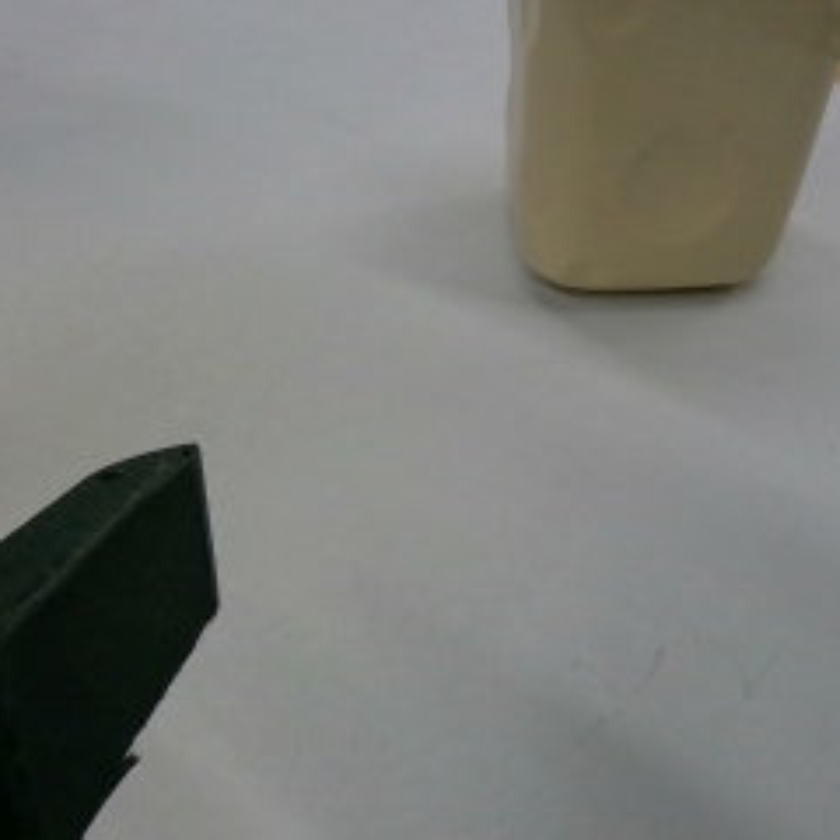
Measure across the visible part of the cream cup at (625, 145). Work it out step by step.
True size: about 8.4 cm
Edge pixels: (509, 145), (813, 145)
Size in the image = 813 - 509 = 304 px
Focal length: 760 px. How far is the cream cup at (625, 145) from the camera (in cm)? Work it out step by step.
Depth = focal length * true size / size in the image = 760 * 8.4 / 304 = 21.0 cm
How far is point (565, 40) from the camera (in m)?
0.182
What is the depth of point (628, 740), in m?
0.145
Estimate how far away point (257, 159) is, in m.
0.300
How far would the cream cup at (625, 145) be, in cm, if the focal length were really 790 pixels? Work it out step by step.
Depth = focal length * true size / size in the image = 790 * 8.4 / 304 = 21.8 cm
